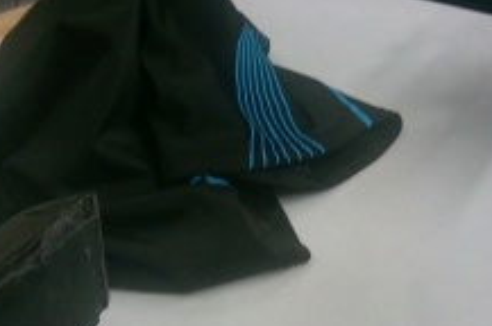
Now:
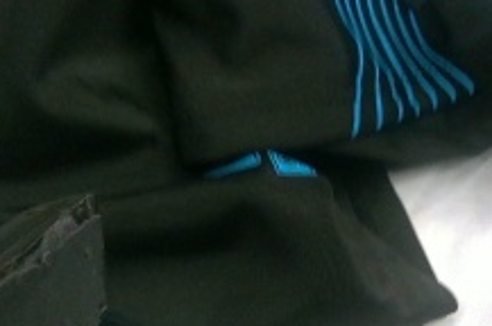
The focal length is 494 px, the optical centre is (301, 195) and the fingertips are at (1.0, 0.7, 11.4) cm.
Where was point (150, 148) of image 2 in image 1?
[144, 176]
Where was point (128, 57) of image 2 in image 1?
[134, 133]
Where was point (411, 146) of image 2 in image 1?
[289, 180]
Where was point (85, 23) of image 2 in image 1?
[116, 116]
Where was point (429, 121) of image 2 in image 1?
[299, 167]
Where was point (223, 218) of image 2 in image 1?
[181, 204]
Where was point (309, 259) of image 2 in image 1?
[225, 224]
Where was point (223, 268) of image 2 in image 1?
[181, 231]
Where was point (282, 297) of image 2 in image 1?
[212, 245]
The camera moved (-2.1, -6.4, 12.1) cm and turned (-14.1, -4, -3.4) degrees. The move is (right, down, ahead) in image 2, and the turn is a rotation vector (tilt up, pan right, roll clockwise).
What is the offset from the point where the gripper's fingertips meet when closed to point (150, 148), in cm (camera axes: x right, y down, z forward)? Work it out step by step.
Match in image 1: (144, 176)
Lens distortion: small
Without the rotation = (144, 176) rotated by (14.1, 4, 3.4) degrees = (181, 44)
Disparity in y = 44 - 148 = -104 px
Pixels from centre = 44 - 195 = -151 px
Depth = (focal length · move down - pixels from centre · move ahead) / disparity = (494 · (-6.4) - (-151) · 12.1) / (-104) = (-3161.6 - (-1827.1)) / (-104) = -1334.5 / (-104) = 12.8 cm
Right of the camera = (x - centre x) · depth / focal length = (150 - 301) · 12.8 / 494 = -3.9 cm
Down from the camera = (y - centre y) · depth / focal length = (148 - 195) · 12.8 / 494 = -1.2 cm
Offset = (right, down, depth) - fingertips = (-3.9, -1.2, 12.8) - (1.0, 0.7, 11.4) = (-4.9, -1.9, 1.4) cm
Is that point where the fingertips would close? no
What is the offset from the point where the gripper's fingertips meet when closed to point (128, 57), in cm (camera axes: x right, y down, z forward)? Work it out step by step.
Match in image 1: (134, 133)
Lens distortion: small
Without the rotation = (134, 133) rotated by (14.1, 4, 3.4) degrees = (170, -4)
Disparity in y = -4 - 57 = -61 px
Pixels from centre = -4 - 195 = -199 px
Depth = (focal length · move down - pixels from centre · move ahead) / disparity = (494 · (-6.4) - (-199) · 12.1) / (-61) = (-3161.6 - (-2407.9)) / (-61) = -753.7 / (-61) = 12.4 cm
Right of the camera = (x - centre x) · depth / focal length = (128 - 301) · 12.4 / 494 = -4.3 cm
Down from the camera = (y - centre y) · depth / focal length = (57 - 195) · 12.4 / 494 = -3.5 cm
Offset = (right, down, depth) - fingertips = (-4.3, -3.5, 12.4) - (1.0, 0.7, 11.4) = (-5.3, -4.2, 1.0) cm
Is that point where the fingertips would close? no
